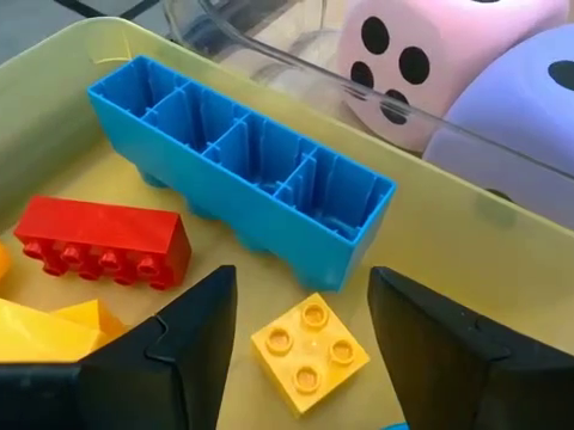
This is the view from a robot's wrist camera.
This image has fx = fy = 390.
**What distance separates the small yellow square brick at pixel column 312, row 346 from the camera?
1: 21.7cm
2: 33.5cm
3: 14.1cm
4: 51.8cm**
3

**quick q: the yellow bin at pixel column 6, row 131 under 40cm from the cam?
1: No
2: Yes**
2

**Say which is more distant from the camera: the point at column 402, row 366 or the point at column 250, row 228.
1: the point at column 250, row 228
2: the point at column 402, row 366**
1

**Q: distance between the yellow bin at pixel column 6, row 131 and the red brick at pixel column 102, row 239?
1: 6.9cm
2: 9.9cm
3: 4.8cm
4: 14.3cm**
1

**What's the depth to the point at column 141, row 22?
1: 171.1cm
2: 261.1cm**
1

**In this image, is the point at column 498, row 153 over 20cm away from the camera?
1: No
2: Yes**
1

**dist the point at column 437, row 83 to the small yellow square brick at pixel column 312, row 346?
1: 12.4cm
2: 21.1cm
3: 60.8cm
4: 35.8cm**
1

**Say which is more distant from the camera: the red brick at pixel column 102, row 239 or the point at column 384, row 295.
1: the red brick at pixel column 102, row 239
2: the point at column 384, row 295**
1

